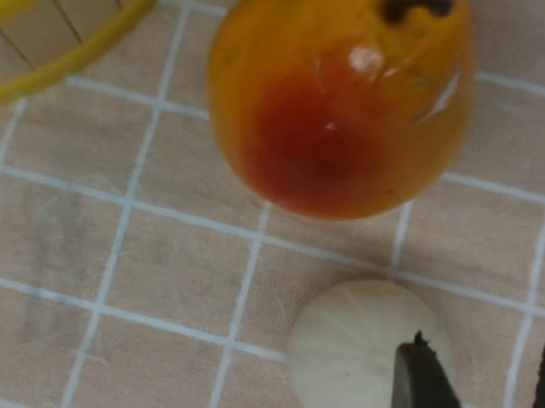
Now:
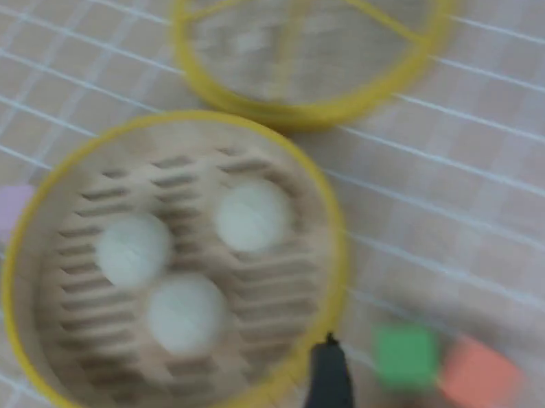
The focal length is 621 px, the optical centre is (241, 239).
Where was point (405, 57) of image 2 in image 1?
out of view
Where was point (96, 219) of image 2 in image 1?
out of view
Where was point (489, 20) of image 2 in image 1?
out of view
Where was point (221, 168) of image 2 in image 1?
out of view
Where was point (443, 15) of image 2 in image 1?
out of view
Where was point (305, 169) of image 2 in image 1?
out of view
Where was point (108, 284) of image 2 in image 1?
out of view
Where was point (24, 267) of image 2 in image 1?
out of view
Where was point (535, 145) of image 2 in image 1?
out of view
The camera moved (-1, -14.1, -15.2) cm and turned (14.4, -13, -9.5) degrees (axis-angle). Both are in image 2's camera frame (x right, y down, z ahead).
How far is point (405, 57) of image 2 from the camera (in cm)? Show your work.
Same point in image 1: out of view, so can't triangulate
Estimated depth ≈ 45.4 cm
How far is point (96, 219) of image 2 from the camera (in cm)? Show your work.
Same point in image 1: out of view, so can't triangulate
Estimated depth ≈ 43.7 cm
